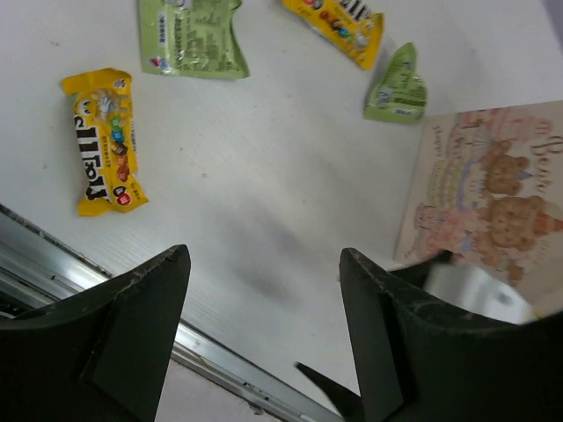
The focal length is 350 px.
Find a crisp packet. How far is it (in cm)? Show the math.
Position in the image: (100, 92)
Opposite edges: (96, 71), (113, 209)
Apparent size = sqrt((113 - 96)^2 + (209 - 71)^2) = 139 px
True size ≈ 12.0 cm
Distance = focal length * true size / apparent size = 350 * 12.0 / 139 = 30.2 cm
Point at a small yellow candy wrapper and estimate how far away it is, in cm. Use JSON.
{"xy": [347, 22], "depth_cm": 37.3}
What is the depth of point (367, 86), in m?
0.428
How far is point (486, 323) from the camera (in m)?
0.066
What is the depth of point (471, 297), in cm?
17.7
